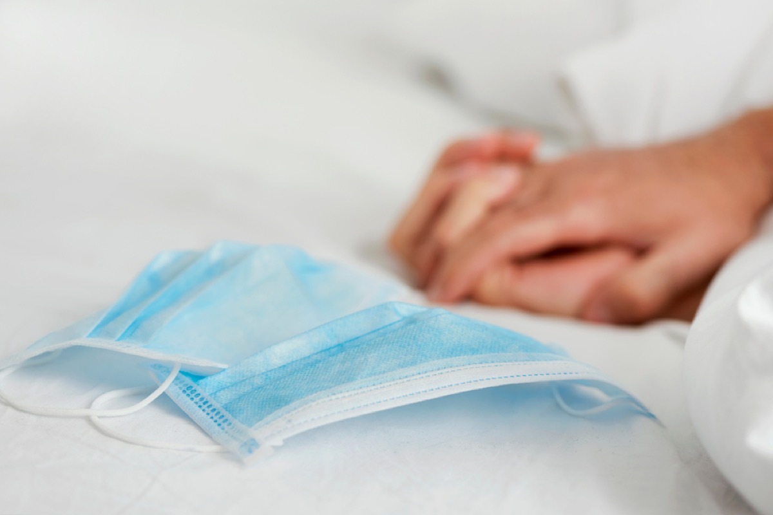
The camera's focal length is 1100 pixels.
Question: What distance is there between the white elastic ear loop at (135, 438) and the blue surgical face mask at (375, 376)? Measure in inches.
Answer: Approximately 3.3 inches.

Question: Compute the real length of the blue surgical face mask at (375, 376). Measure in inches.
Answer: I make the blue surgical face mask at (375, 376) about 6.5 inches.

